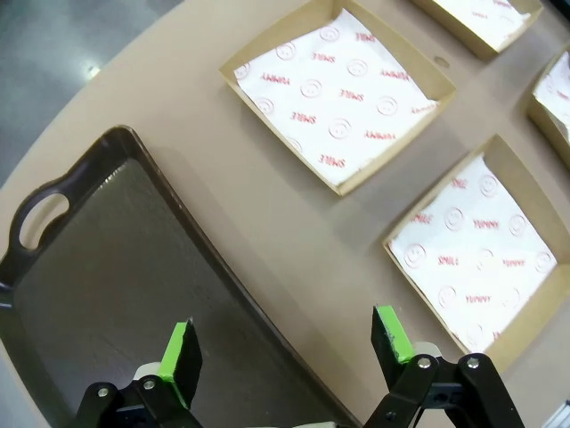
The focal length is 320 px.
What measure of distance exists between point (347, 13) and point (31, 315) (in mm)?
441

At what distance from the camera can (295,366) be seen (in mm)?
229

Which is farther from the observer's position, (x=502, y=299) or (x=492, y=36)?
(x=492, y=36)

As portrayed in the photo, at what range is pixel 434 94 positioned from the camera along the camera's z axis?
239mm

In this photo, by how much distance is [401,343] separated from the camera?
105mm

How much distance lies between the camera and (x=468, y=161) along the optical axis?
0.22 meters

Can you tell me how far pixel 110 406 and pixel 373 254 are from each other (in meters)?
0.20

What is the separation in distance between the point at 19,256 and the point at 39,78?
1403mm

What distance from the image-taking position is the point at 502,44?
23.5 centimetres

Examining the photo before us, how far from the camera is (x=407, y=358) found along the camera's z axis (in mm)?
97

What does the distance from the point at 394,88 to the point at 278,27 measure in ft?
0.37

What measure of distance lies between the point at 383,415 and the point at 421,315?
0.18 m

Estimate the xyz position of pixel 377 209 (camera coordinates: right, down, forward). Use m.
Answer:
(0.071, -0.007, 0.239)

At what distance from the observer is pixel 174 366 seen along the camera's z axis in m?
0.10

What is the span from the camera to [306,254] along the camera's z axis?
24.1 cm

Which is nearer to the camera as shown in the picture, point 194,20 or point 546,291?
point 546,291

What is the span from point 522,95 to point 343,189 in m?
0.21

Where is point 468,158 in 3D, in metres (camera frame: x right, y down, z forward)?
(0.141, -0.046, 0.216)

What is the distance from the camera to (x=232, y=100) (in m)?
0.26

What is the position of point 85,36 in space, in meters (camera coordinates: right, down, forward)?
(-0.886, -0.813, 1.082)

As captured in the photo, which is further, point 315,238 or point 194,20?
point 194,20
